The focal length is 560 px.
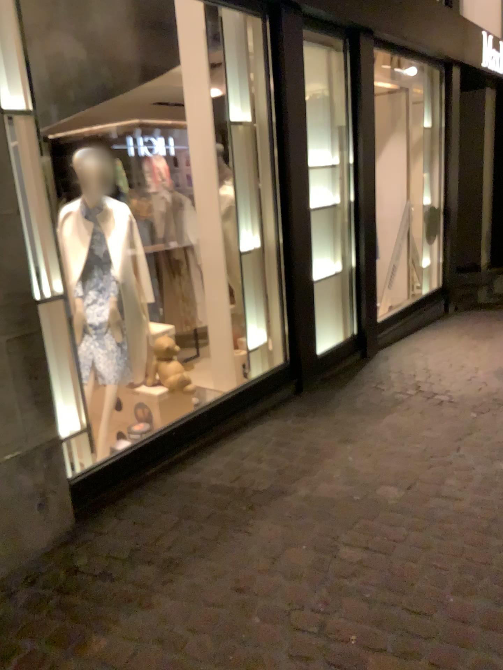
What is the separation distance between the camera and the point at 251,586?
202 centimetres

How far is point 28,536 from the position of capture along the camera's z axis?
7.13 ft

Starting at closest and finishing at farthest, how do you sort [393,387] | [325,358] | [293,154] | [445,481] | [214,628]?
[214,628], [445,481], [293,154], [393,387], [325,358]

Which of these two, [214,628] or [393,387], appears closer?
[214,628]

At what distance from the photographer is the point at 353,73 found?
13.9 feet

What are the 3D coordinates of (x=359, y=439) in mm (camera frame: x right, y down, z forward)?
(611, 631, 3168)

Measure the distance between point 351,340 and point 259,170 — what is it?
1.70 m

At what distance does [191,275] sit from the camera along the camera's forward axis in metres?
4.93

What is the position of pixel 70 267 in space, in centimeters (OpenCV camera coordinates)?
(-107, -36, 336)

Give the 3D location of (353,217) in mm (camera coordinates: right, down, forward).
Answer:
(828, -885, 4512)

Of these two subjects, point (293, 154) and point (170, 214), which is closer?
point (293, 154)

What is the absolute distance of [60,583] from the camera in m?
2.07

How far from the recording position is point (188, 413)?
319 centimetres

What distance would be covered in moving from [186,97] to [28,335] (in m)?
2.50

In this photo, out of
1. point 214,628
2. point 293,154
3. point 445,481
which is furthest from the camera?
point 293,154

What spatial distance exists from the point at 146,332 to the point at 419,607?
2.26 meters

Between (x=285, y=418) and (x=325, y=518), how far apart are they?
1.12 metres

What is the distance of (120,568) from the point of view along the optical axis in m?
2.15

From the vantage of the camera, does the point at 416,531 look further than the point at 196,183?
No

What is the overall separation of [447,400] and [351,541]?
1.74m

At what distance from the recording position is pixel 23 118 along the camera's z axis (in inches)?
78.9

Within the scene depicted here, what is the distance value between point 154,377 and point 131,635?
6.51ft

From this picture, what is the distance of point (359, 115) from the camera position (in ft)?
14.1
